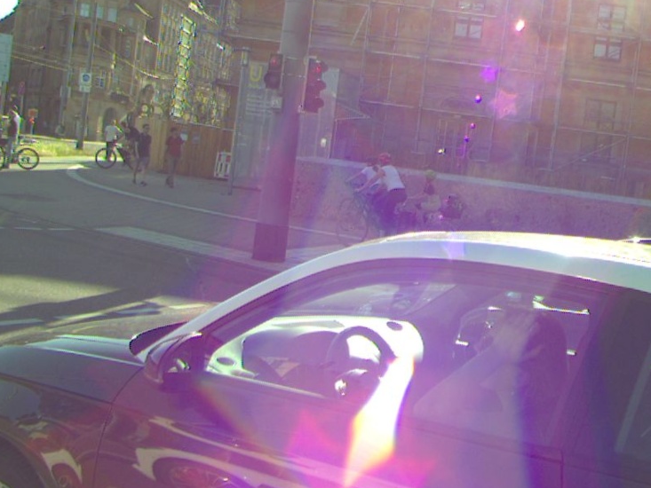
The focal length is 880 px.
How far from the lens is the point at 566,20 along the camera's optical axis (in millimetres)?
36531

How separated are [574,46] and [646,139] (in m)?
5.05

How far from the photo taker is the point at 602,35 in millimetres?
35289

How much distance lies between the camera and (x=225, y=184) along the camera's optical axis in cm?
3202

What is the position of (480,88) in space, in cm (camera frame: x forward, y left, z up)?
(3643, -666, 637)

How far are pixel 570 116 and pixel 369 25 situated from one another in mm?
9504

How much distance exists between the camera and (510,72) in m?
35.7

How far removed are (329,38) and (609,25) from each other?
1219 centimetres

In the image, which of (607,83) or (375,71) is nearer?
(607,83)

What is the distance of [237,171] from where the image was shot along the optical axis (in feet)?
98.9

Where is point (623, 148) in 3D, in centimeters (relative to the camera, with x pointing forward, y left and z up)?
(3649, -1292, 395)

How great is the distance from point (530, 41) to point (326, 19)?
894cm

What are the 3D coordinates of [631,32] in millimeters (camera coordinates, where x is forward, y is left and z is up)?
(36136, -13282, 8792)

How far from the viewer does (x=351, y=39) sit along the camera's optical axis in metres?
37.9

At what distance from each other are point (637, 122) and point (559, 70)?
400 centimetres

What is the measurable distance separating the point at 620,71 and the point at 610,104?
1619 mm

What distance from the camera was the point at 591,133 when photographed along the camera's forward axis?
117ft

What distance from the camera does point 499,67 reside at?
35.2m

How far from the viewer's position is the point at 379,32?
3780cm
